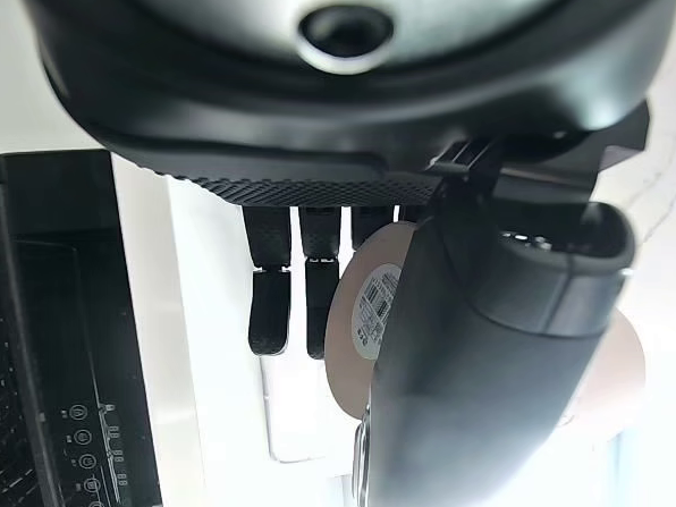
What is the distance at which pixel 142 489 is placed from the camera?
13.24 inches

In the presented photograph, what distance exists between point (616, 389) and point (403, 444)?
0.06m

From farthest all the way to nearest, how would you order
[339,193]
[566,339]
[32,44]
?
[32,44] > [339,193] > [566,339]

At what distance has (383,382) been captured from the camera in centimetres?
7.1

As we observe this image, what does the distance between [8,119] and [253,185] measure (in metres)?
0.36

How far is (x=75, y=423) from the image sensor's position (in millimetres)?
332

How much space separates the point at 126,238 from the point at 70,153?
0.10m

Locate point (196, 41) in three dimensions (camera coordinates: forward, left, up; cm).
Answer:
(4.7, 1.8, 2.7)

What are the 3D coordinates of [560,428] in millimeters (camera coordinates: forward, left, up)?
(76, -52, -41)

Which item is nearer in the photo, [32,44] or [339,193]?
[339,193]

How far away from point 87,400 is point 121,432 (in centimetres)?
4.5

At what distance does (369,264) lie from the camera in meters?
0.11

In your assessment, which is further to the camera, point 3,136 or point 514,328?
point 3,136

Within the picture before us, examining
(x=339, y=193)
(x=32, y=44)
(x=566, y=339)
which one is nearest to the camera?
(x=566, y=339)

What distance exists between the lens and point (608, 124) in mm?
52

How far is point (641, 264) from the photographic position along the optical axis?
79.7cm

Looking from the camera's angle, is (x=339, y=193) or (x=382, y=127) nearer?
(x=382, y=127)

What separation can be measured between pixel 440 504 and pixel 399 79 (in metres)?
0.08

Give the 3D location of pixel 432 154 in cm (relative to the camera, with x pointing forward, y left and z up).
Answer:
(5.8, -1.6, 1.6)

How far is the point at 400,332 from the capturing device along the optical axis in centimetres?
6.7

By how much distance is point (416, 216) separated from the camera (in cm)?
12.8

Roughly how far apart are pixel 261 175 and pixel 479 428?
0.06 meters

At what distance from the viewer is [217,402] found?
1.030 ft
